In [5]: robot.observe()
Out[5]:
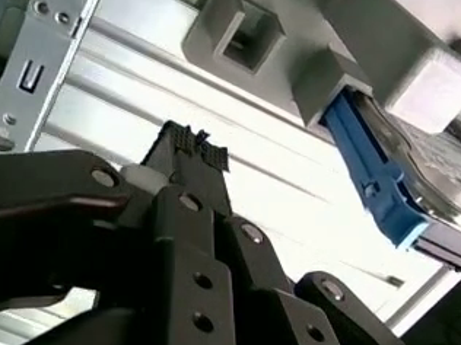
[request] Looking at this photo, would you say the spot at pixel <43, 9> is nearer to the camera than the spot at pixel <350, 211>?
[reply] Yes.
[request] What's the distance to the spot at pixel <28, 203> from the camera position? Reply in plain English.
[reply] Roughly 9.2 cm from the viewpoint.
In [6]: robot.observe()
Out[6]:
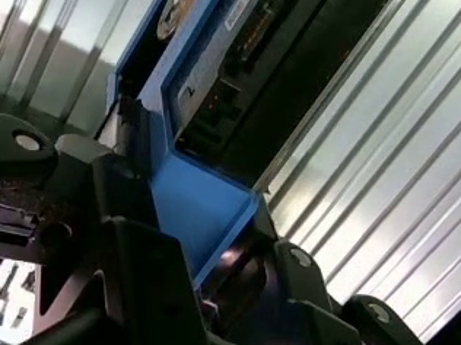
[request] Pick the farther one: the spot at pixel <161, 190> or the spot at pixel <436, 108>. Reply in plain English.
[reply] The spot at pixel <436, 108> sits farther back.
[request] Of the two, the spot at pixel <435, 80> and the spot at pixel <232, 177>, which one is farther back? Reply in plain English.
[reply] The spot at pixel <435, 80> is the farther one.
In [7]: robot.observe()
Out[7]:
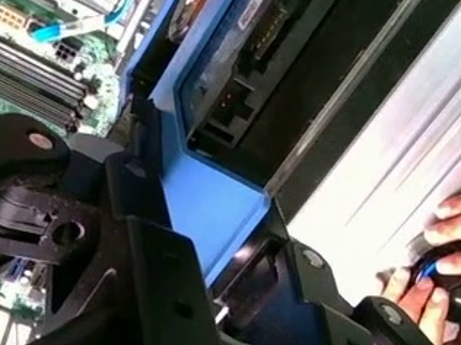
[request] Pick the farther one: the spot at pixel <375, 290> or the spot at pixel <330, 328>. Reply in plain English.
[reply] Looks like the spot at pixel <375, 290>.
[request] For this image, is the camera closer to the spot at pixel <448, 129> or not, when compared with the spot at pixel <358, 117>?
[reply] No.
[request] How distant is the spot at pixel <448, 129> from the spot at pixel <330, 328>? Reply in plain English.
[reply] They're about 38.8 cm apart.
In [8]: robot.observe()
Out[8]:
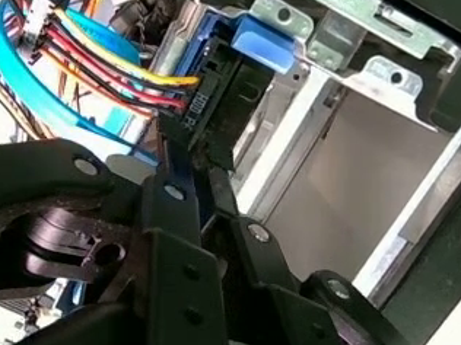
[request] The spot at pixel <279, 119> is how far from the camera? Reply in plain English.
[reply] 17.3 cm from the camera.
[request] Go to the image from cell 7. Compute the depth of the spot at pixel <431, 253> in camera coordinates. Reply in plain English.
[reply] Estimated at 48.1 cm.
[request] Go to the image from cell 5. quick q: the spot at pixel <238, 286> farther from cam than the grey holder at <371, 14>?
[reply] No.
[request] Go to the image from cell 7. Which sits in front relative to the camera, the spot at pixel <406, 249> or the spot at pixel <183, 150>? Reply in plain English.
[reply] The spot at pixel <183, 150> is in front.
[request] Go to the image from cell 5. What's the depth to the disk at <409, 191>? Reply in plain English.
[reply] 25.4 cm, roughly.
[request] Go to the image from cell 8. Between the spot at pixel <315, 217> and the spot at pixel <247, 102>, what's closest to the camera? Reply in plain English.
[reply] The closer one is the spot at pixel <247, 102>.
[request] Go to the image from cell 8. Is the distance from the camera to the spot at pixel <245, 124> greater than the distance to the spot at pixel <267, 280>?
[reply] Yes.
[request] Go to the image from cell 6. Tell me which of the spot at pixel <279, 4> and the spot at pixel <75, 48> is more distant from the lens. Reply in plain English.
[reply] Looks like the spot at pixel <75, 48>.
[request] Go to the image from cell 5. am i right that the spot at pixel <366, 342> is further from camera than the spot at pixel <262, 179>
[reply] No.
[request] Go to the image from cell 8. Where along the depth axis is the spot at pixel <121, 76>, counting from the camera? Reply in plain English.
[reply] That's 15.7 cm.
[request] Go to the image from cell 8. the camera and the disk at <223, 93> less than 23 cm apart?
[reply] Yes.
